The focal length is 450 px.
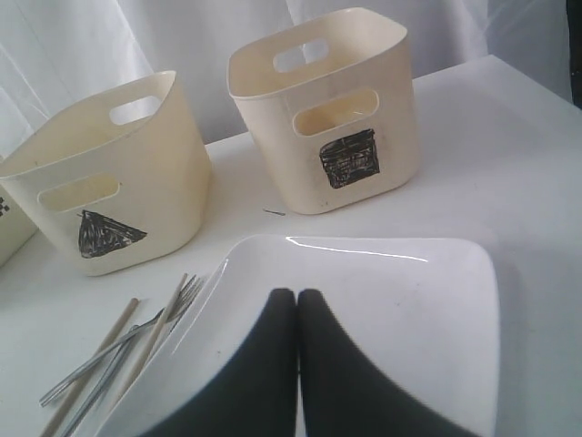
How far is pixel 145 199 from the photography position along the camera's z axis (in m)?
0.42

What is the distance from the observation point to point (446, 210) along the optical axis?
366 millimetres

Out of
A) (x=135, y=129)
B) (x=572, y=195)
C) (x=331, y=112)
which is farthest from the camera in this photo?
(x=331, y=112)

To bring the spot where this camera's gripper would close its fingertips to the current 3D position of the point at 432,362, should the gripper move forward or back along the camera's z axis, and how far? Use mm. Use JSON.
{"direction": "forward", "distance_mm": 136}

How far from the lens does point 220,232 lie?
455mm

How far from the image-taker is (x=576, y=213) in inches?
12.55

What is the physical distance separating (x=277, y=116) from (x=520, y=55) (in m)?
0.43

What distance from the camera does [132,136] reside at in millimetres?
392

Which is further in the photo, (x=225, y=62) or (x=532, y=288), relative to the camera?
(x=225, y=62)

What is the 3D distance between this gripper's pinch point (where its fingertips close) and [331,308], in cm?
20.2

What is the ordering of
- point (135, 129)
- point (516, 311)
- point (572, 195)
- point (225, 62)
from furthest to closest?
1. point (225, 62)
2. point (135, 129)
3. point (572, 195)
4. point (516, 311)

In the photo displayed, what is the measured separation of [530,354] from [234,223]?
29.3 cm

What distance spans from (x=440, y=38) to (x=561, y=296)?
0.46m

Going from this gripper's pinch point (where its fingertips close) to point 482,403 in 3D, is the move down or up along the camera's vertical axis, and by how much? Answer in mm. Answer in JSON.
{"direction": "down", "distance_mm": 69}

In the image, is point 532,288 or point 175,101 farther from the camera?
point 175,101

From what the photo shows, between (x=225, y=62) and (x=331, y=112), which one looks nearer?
(x=331, y=112)

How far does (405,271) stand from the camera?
32.1 centimetres

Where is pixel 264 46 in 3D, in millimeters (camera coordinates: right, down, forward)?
(-31, -188, 553)

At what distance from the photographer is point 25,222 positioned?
2.072 ft

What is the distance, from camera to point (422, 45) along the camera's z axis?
2.095ft

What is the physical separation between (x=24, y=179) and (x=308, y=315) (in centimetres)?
37.8

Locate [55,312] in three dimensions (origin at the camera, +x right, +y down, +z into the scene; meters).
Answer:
(-0.223, 0.107, 0.431)

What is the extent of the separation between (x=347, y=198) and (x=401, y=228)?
0.06 m

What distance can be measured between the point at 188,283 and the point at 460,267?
0.749ft

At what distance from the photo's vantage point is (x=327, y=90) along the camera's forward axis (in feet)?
1.12

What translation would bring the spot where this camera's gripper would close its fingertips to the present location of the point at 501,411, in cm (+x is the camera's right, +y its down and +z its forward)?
(10.3, 7.1, 10.4)

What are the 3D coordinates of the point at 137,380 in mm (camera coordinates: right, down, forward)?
(-101, 119, 300)
